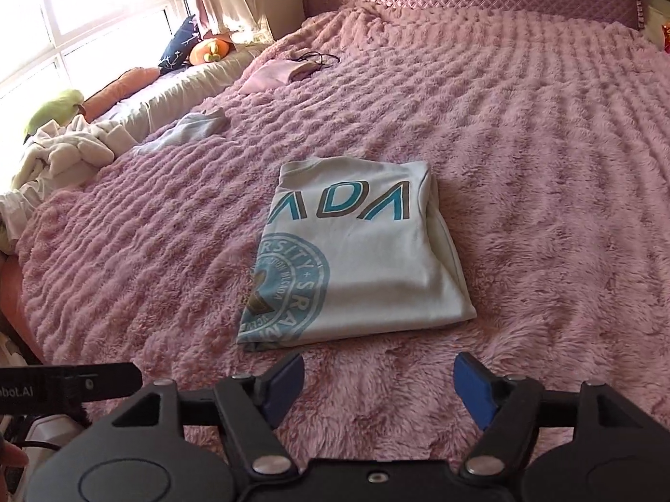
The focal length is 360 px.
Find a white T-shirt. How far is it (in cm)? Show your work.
Position in the image: (356, 254)
Endpoints: (257, 258), (448, 232)
Span in pixels = √((448 - 257)² + (258 - 232)²) = 193 px
True span ≈ 24.6 cm
Distance from the camera = focal length × true span / span in pixels = 360 × 24.6 / 193 = 45.9 cm
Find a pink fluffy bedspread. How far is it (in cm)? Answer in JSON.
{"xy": [603, 213], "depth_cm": 43.8}
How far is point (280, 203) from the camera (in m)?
0.53
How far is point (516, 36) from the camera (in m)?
1.27
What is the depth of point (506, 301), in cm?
36.9
